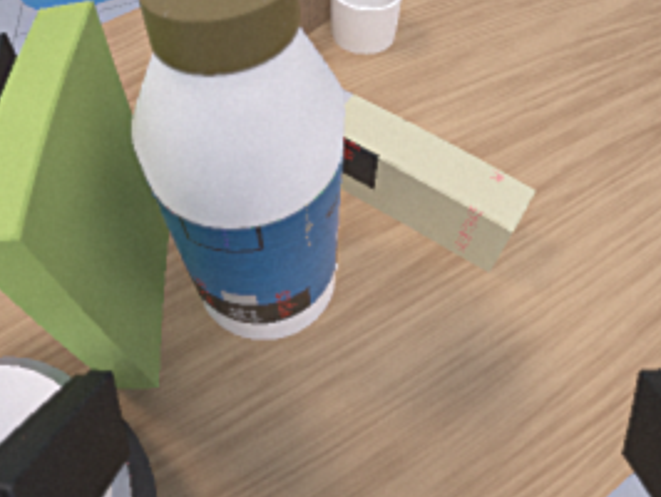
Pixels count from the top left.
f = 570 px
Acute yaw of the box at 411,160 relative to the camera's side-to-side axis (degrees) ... 33 deg
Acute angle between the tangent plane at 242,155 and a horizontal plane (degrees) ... 64 deg
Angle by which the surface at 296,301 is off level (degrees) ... 90 deg
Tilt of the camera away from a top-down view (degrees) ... 29 deg
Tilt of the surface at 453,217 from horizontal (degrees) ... 90 deg
